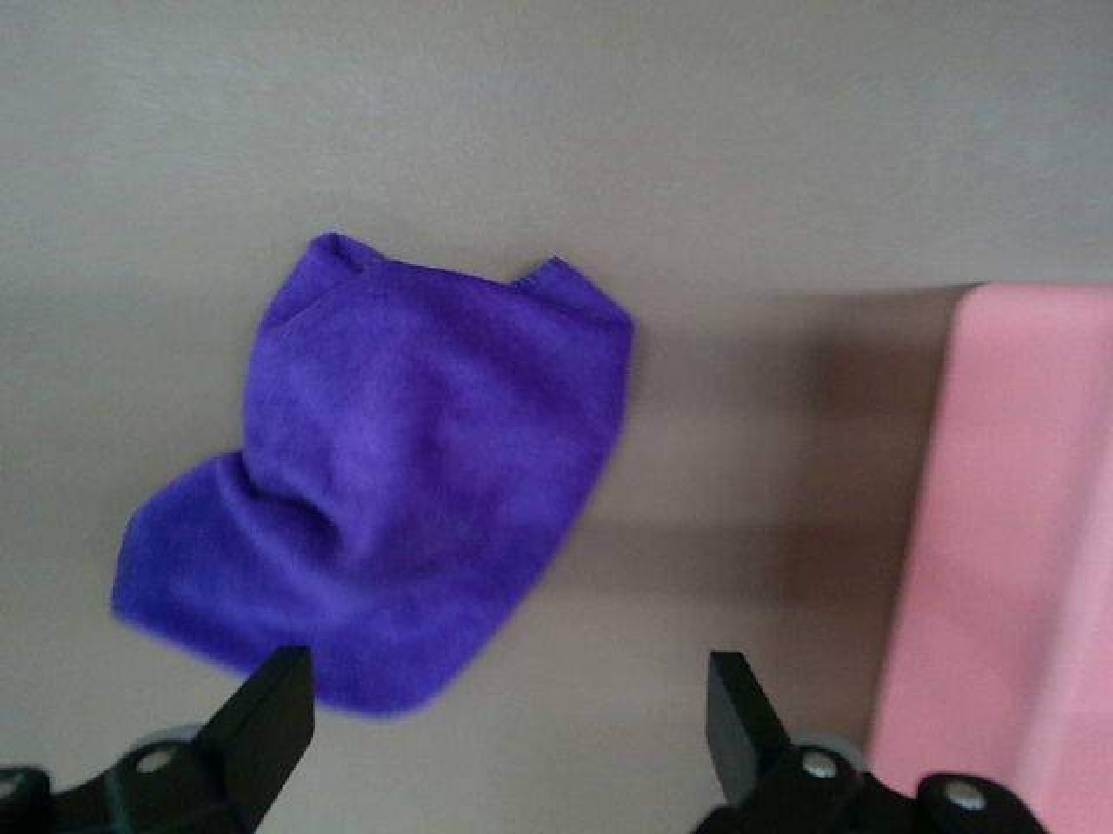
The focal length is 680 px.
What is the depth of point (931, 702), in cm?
26.7
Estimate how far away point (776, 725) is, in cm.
11.7
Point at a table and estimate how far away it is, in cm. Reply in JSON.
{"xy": [505, 721], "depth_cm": 31.5}
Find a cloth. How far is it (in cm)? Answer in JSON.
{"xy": [402, 503], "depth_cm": 25.6}
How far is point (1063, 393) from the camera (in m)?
0.199
